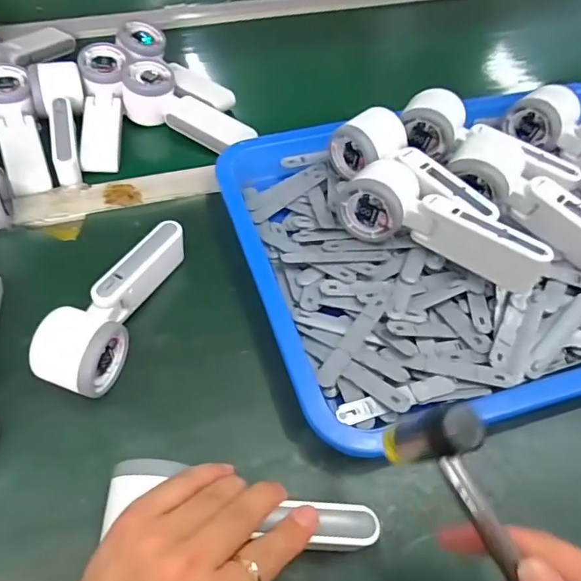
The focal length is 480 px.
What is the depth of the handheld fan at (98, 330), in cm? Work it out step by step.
Edges: (167, 220), (72, 392)
Real size ≈ 16.1 cm
Size in the image = √((167 − 72)² + (392 − 220)²) = 196 px
Depth = focal length × real size / size in the image = 480 × 16.1 / 196 = 39.4 cm
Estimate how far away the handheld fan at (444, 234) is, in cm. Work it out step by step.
Edges: (347, 182), (532, 286)
Real size ≈ 17.9 cm
Size in the image = √((532 − 347)² + (286 − 182)²) = 212 px
Depth = focal length × real size / size in the image = 480 × 17.9 / 212 = 40.5 cm
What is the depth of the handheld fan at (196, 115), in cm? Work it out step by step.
Edges: (122, 70), (227, 147)
Real size ≈ 14.9 cm
Size in the image = √((227 − 122)² + (147 − 70)²) = 130 px
Depth = focal length × real size / size in the image = 480 × 14.9 / 130 = 55.0 cm
